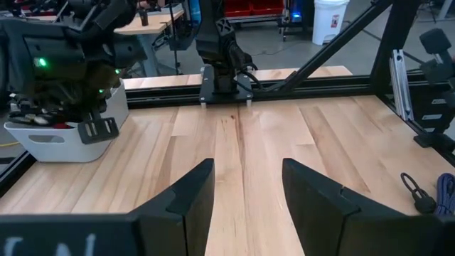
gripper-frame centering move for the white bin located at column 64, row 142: Left 28.7 centimeters, down 9.4 centimeters
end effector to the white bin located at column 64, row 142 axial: 25.4 centimeters
